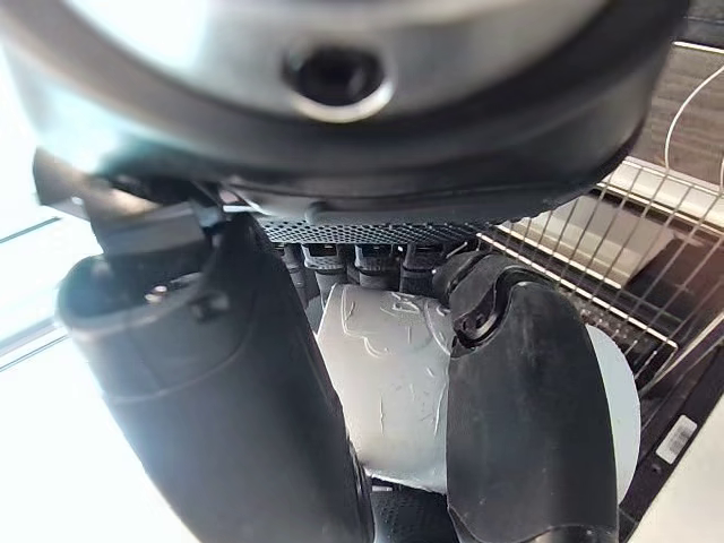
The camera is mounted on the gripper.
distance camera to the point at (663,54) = 1.8 in.
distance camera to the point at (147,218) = 1.9 in.
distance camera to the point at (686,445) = 11.2 in.
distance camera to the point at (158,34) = 1.4 in.
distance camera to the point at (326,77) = 1.7 in.
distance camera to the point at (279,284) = 2.4 in.
